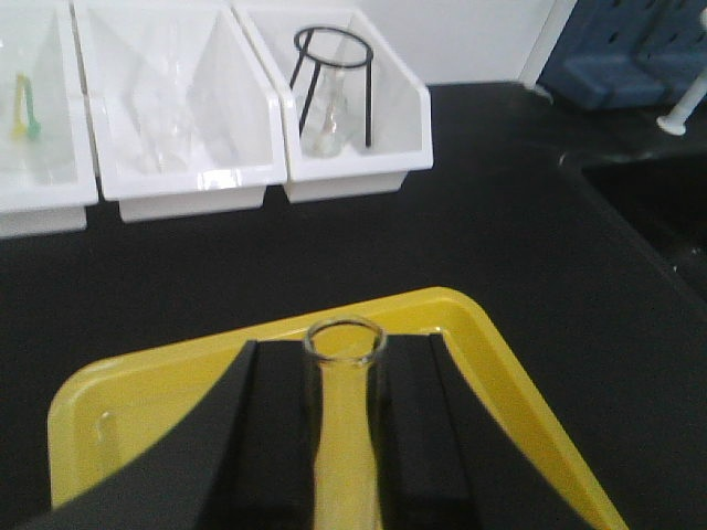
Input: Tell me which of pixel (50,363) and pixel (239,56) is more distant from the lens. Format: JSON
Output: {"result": "pixel (239,56)"}
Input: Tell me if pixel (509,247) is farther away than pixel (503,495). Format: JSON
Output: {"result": true}
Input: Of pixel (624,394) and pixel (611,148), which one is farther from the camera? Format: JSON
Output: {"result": "pixel (611,148)"}
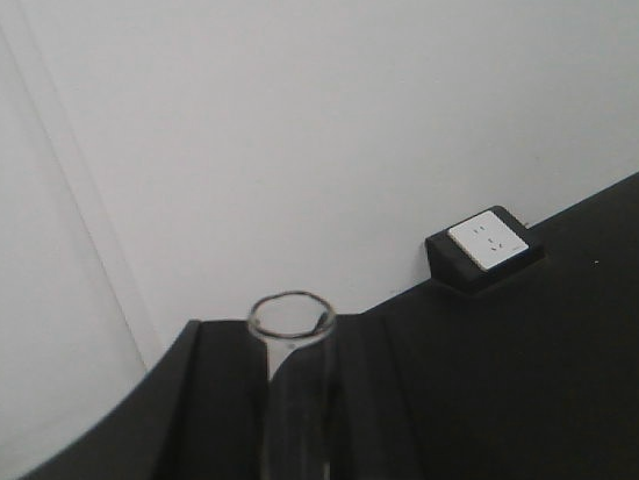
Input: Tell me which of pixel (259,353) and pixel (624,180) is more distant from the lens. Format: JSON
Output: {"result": "pixel (624,180)"}
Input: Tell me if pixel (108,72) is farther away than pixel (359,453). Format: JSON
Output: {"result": true}
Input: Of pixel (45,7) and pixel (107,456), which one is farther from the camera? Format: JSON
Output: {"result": "pixel (45,7)"}
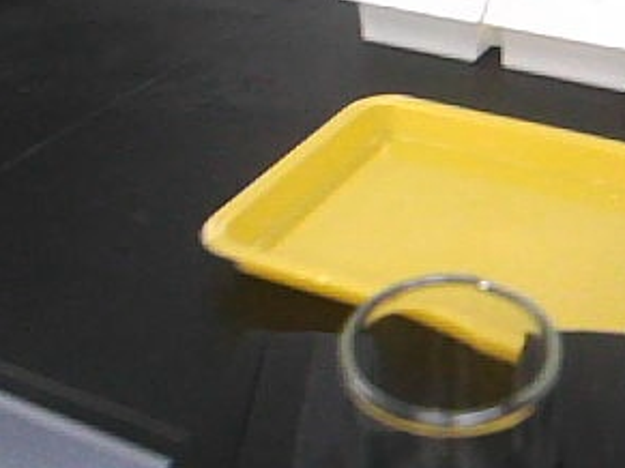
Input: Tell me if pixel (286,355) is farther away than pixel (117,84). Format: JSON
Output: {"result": false}
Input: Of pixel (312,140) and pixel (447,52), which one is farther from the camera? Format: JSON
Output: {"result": "pixel (447,52)"}
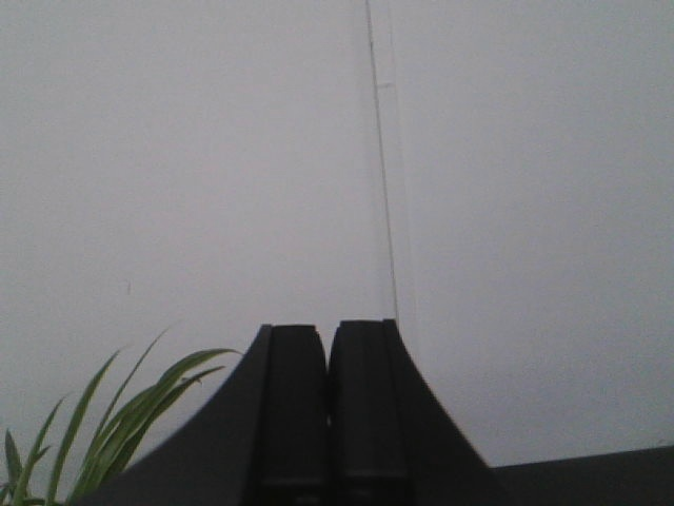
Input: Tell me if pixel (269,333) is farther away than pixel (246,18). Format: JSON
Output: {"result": false}
